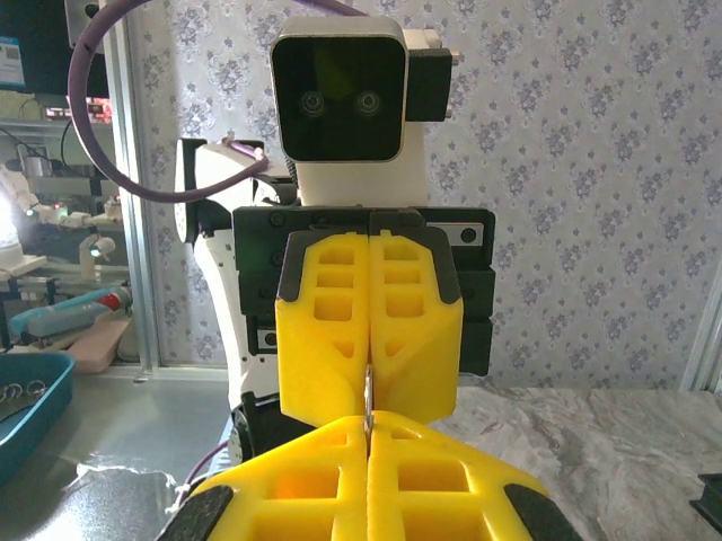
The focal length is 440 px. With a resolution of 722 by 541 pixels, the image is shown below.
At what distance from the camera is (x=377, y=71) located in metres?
0.139

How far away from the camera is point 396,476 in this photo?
6.9 cm

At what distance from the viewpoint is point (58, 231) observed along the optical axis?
1113 mm

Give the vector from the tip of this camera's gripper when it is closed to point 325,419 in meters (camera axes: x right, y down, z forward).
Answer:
(-0.010, 0.001, 0.014)

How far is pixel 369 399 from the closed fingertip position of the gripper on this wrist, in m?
0.008

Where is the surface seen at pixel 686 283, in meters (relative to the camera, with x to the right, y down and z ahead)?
(0.590, 0.023, 0.795)

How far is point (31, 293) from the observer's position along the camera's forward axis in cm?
108.8

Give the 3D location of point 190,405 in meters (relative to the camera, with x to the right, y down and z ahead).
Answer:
(-0.265, 0.207, 0.675)

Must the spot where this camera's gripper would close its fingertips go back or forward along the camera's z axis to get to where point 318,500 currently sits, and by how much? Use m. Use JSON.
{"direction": "back", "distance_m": 0.033}

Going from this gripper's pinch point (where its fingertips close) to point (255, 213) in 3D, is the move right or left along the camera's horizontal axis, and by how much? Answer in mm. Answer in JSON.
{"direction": "left", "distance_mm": 40}

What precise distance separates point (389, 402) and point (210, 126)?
675 millimetres

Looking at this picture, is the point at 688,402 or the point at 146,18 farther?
the point at 688,402

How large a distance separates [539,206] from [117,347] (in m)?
0.784

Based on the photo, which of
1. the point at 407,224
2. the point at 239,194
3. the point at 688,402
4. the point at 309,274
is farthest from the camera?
the point at 688,402

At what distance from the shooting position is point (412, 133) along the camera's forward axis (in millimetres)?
162

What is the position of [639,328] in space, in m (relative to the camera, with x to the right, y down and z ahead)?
(0.518, 0.108, 0.818)

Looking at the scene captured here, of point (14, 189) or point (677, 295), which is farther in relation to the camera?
point (14, 189)

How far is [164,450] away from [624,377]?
0.818 metres

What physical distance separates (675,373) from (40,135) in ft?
4.094

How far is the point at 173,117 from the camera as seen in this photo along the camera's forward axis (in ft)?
2.201

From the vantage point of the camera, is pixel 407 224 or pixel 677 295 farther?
pixel 677 295

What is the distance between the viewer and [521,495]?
6.1 centimetres

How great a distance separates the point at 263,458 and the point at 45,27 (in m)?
0.852

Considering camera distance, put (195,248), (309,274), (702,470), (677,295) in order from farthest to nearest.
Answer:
1. (677,295)
2. (702,470)
3. (195,248)
4. (309,274)

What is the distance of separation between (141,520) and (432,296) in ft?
1.693

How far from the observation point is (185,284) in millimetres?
758

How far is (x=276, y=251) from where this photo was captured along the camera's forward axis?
16.5 centimetres
